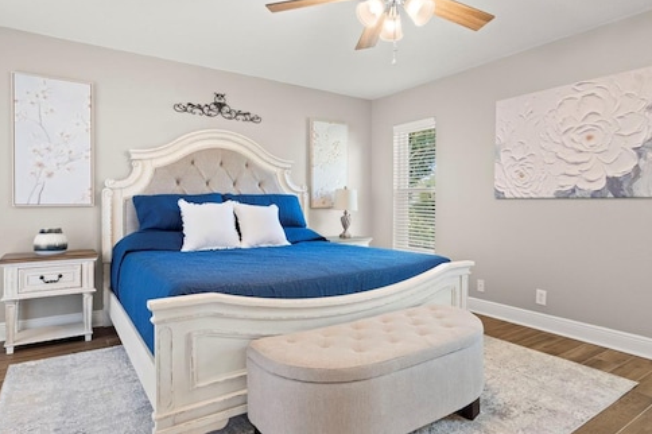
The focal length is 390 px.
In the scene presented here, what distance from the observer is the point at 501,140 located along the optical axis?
12.0ft

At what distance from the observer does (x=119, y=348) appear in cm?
295

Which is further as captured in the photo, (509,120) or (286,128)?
(286,128)

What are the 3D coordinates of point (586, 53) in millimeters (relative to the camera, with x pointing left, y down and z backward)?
(-2061, -1297, -3026)

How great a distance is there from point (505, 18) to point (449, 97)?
1.35 metres

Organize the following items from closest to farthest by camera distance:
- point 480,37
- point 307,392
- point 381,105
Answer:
point 307,392 → point 480,37 → point 381,105

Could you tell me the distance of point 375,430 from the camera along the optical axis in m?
1.56

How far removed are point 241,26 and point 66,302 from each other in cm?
268

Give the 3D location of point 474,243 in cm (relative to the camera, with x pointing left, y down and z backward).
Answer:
(-152, 26, -397)

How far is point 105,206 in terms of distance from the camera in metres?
3.44

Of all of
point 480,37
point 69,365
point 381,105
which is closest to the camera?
point 69,365

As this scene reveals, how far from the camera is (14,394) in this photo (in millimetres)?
2254

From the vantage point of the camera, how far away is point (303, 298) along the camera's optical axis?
199 cm

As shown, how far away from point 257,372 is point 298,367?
0.25 meters

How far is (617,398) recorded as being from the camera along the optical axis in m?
2.20

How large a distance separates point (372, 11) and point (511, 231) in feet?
8.16

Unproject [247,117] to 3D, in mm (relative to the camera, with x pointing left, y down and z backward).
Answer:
(850, -1078, -4197)

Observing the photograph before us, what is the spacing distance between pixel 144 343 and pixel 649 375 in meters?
3.01

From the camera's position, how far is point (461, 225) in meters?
4.10

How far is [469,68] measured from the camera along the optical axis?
154 inches

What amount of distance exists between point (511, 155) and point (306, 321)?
104 inches

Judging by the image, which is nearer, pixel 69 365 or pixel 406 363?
pixel 406 363
